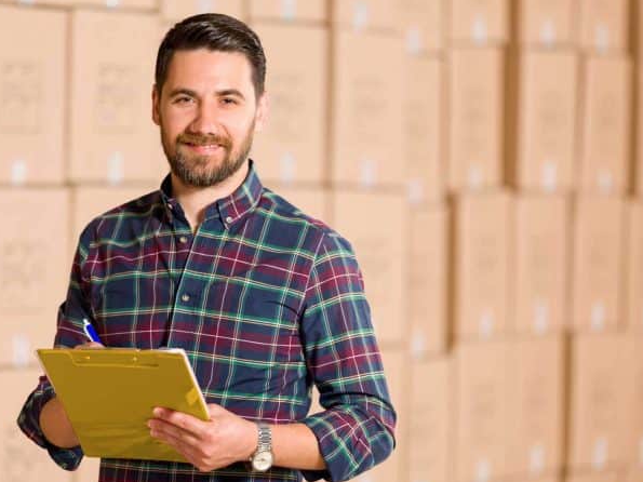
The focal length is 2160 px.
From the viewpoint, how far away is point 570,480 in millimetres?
6804

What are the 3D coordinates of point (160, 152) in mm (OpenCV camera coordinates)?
(-385, -210, 5154)

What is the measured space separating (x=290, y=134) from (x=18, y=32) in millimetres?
959

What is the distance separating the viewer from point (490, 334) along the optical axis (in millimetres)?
6517

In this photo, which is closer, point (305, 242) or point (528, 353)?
point (305, 242)

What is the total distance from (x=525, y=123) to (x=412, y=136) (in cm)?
42

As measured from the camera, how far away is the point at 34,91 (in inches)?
188

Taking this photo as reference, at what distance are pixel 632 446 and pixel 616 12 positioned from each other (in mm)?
1412

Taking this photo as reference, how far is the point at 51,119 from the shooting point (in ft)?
15.8

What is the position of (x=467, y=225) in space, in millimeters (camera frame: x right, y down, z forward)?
(433, -46, 6417)

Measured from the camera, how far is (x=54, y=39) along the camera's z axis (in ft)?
15.8

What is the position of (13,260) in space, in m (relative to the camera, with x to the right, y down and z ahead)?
(-0.68, 0.04, 4.74)

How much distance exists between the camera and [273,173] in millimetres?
5428

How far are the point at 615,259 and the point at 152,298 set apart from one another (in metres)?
4.23

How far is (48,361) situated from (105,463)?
319 millimetres

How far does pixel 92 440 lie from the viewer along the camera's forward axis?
2807 mm

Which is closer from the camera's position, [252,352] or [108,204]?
[252,352]

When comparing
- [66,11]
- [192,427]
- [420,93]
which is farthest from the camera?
[420,93]

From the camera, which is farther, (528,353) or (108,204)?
(528,353)

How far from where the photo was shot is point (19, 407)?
483cm

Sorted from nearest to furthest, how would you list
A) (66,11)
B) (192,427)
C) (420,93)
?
(192,427) < (66,11) < (420,93)

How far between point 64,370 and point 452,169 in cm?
386

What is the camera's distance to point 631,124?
702 cm
